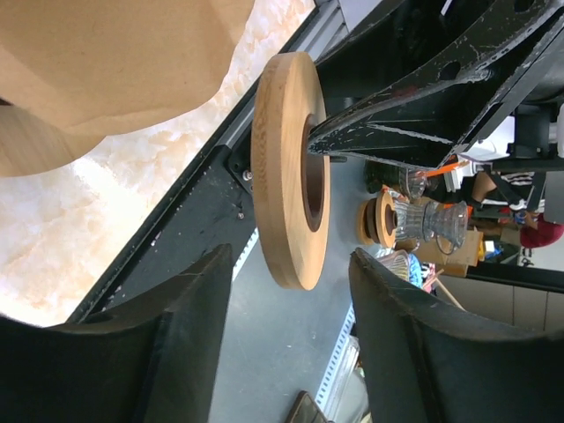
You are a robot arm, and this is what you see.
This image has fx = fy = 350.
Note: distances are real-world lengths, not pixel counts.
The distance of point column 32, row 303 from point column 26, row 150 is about 18.7 centimetres.
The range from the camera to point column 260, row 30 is 46.8 centimetres.
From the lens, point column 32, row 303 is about 27.5 centimetres away.
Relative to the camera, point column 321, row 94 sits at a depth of 20.0 centimetres.
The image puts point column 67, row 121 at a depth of 8.3 centimetres.
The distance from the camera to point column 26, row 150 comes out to 14.9 centimetres.
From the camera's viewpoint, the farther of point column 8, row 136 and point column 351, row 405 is point column 351, row 405.
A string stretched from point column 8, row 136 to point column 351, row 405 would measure 81.9 centimetres.
